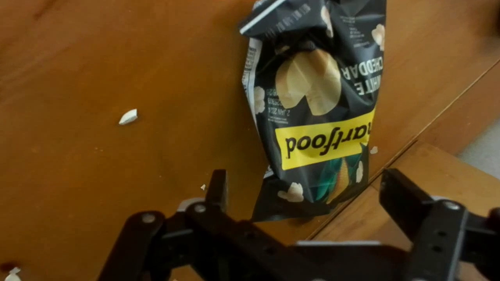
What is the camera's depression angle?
Roughly 55 deg
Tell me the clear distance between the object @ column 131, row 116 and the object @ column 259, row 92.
Roughly 7.3 cm
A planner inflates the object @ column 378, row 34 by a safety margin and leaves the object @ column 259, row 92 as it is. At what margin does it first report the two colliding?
Roughly 8.4 cm
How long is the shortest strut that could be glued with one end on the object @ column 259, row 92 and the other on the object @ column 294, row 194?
Roughly 5.7 cm
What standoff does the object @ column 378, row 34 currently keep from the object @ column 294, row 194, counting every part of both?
Roughly 11.0 cm
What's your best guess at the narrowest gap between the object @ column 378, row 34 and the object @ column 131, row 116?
Roughly 16.2 cm
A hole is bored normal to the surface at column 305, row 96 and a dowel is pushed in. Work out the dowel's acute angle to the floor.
Roughly 69 deg
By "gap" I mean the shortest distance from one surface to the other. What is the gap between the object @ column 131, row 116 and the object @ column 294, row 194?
Roughly 10.9 cm
